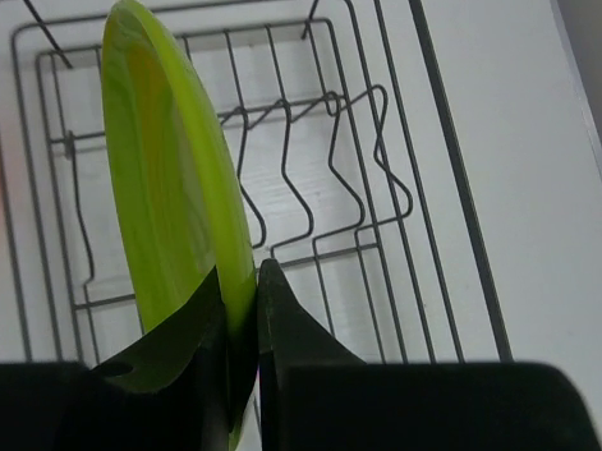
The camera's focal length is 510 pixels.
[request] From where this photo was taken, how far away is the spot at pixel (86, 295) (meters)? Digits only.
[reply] 0.332
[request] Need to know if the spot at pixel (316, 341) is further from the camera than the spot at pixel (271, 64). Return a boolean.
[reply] false
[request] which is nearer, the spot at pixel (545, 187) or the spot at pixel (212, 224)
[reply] spot at pixel (212, 224)
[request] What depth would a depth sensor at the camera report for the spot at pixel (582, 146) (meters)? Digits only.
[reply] 0.428
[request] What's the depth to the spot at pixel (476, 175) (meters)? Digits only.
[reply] 0.405
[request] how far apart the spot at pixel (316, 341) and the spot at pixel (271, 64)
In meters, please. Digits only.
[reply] 0.325
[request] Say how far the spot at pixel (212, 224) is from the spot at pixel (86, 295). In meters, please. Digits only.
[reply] 0.257
